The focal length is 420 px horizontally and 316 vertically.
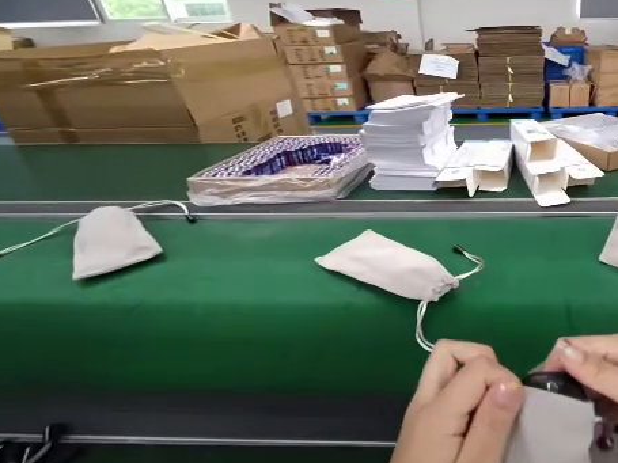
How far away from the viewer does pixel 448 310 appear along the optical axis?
454 mm

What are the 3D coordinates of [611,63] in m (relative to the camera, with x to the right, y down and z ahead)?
(2.003, -1.497, 2.292)

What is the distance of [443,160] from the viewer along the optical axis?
0.664 m

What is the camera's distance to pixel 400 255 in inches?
19.03

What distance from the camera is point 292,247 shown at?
0.626 meters

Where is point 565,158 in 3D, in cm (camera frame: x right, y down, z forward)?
(37.3, -13.0, 57.8)

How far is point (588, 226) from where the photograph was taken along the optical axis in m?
0.490

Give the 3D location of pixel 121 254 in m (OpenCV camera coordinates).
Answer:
(-0.212, 0.025, 0.707)

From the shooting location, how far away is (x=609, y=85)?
94.63 inches

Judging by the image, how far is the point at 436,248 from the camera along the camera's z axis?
0.542 meters

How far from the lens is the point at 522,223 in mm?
536

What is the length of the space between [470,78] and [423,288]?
3.090 meters

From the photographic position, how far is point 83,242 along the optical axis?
0.754 metres
